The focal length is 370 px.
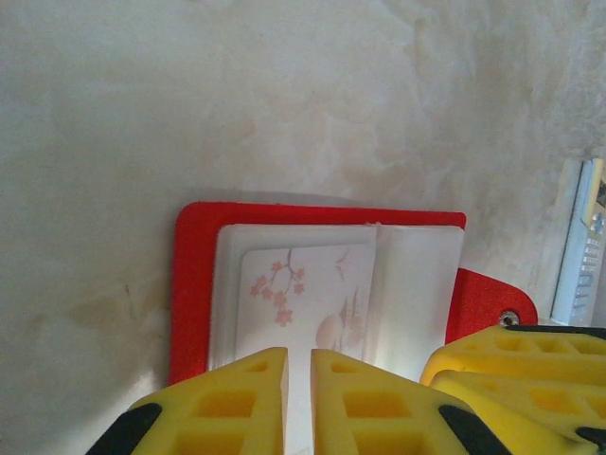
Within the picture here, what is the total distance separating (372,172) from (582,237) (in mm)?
322

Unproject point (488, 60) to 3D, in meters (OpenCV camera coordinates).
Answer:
(0.100, -0.089, 0.192)

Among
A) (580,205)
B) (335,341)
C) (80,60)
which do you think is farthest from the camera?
(580,205)

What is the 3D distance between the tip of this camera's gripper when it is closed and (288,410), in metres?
0.034

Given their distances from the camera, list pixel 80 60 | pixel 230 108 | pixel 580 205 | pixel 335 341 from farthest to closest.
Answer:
pixel 580 205, pixel 335 341, pixel 230 108, pixel 80 60

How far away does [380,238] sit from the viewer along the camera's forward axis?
139mm

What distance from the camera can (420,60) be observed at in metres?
0.153

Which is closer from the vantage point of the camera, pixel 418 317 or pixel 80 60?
pixel 80 60

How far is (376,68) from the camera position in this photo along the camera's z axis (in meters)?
0.135

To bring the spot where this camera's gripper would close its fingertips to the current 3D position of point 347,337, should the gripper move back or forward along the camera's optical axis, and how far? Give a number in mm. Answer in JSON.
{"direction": "forward", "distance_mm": 37}

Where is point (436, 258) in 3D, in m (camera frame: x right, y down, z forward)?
(0.063, 0.012, 0.168)

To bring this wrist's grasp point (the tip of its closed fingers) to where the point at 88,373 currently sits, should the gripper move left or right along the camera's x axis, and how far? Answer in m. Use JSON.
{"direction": "left", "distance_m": 0.048}

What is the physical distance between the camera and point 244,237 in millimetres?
98

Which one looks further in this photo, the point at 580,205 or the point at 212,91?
the point at 580,205

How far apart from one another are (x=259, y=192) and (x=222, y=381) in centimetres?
5.5

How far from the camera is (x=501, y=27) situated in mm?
197

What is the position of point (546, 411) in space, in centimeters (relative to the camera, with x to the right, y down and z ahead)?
(6.1, 4.4, 9.0)

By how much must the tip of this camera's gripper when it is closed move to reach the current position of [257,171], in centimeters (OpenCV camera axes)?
(-1.2, -5.1, 1.3)

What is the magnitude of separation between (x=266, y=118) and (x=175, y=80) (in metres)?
0.028

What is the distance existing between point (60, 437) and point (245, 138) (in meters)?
0.084

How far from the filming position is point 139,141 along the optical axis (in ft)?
0.277

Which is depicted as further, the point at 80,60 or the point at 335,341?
the point at 335,341

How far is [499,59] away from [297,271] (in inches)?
6.96

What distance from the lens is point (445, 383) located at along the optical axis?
10.6 centimetres

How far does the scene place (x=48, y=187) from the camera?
0.074m

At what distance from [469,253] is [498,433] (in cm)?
13.5

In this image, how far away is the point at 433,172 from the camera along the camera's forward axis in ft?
0.565
